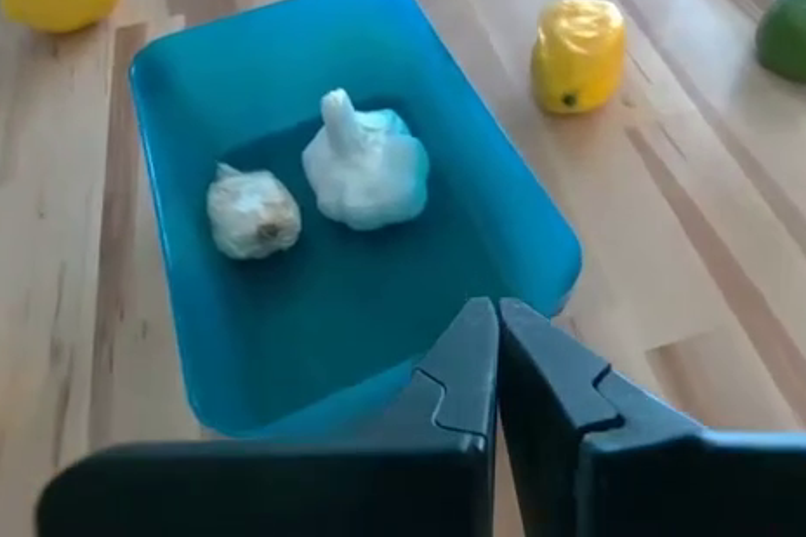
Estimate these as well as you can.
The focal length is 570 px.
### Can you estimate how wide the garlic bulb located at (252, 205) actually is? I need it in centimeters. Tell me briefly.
Roughly 3.6 cm.

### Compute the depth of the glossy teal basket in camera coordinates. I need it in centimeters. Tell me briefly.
Approximately 23.9 cm.

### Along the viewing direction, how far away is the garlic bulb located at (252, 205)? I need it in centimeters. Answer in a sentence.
It's about 22.9 cm away.

